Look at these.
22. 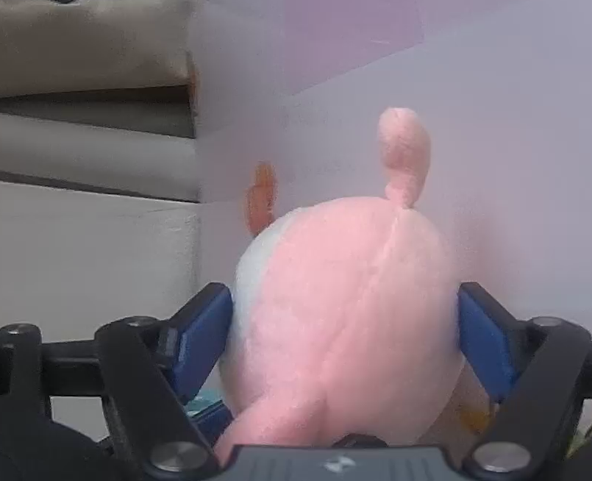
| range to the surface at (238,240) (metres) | 0.40 |
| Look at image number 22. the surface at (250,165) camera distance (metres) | 0.38 |
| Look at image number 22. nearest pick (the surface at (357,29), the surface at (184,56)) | surface at (357,29) |
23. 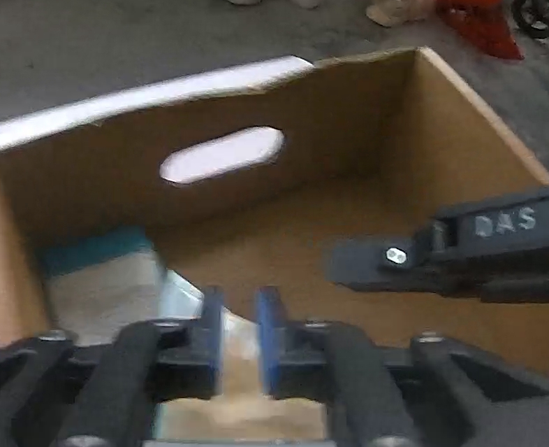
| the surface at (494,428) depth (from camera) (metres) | 0.07 |
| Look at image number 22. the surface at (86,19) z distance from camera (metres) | 0.36 |
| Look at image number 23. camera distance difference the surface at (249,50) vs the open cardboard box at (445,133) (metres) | 0.81 |
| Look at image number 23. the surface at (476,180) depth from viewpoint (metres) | 0.29 |
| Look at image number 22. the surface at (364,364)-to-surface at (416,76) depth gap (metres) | 0.14 |
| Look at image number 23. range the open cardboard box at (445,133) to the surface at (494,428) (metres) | 0.26 |
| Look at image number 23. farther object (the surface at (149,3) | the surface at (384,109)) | surface at (149,3) |
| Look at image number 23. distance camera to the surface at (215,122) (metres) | 0.28 |
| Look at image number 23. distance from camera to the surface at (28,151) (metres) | 0.23 |
